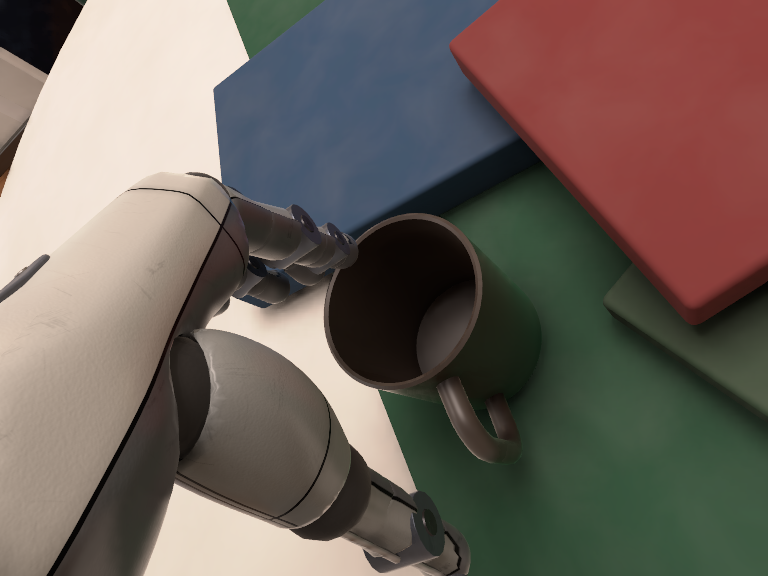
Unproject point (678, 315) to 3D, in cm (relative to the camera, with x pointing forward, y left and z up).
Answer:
(25.0, -13.2, -1.2)

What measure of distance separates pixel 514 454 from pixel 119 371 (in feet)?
0.676

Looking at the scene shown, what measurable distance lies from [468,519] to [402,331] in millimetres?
109

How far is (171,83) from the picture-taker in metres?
0.630

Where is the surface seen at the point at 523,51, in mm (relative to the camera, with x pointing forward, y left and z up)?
(287, -72, 122)

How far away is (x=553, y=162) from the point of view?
0.858ft

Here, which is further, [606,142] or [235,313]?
[235,313]

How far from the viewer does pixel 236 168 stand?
447 mm

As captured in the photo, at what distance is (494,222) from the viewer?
345mm

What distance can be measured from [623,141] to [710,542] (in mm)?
178

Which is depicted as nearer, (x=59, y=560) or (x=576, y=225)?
(x=59, y=560)

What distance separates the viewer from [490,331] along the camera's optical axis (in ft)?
0.796

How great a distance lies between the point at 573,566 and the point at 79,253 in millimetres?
261

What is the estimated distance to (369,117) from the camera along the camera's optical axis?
1.253 ft

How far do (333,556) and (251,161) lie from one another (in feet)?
0.958

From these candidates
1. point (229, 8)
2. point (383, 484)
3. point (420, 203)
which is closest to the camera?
point (383, 484)

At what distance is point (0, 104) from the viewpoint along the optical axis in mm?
2651

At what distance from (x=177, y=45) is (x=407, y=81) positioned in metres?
0.405

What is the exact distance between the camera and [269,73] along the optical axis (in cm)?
46.2

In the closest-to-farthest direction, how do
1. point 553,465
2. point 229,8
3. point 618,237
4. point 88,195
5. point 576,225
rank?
point 618,237 < point 553,465 < point 576,225 < point 229,8 < point 88,195

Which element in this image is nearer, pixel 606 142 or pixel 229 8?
pixel 606 142

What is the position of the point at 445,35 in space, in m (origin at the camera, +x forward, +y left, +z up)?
(0.367, -0.041, 0.167)

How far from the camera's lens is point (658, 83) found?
24.6 centimetres
